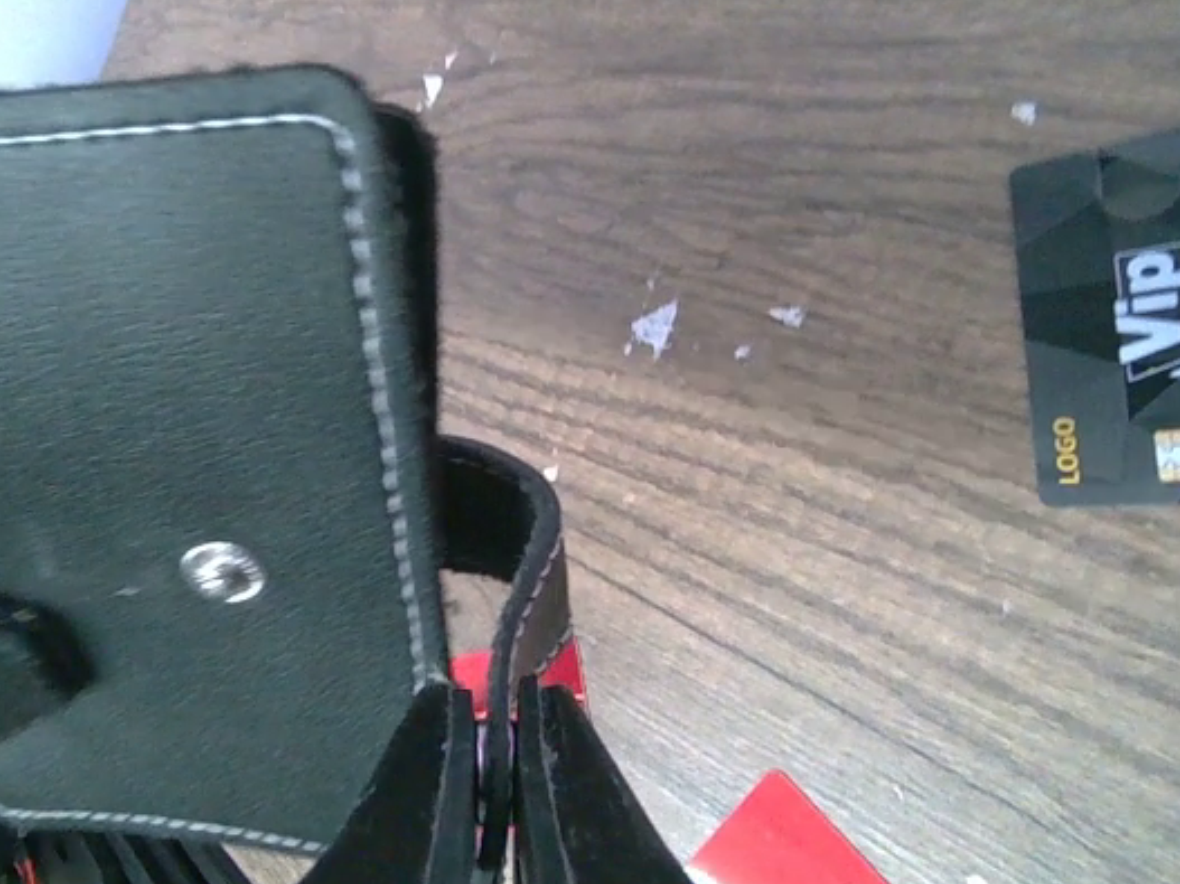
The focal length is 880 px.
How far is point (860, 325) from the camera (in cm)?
23.4
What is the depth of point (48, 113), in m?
0.070
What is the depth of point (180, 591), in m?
0.097
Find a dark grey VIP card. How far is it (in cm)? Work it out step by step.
Location: (1107, 220)
Edges: (1106, 148), (1106, 502)
Span in the image = 502 - 148 = 354 px
Real span ≈ 8.4 cm
Depth = focal length · real span / span in the image = 880 · 8.4 / 354 = 20.9 cm
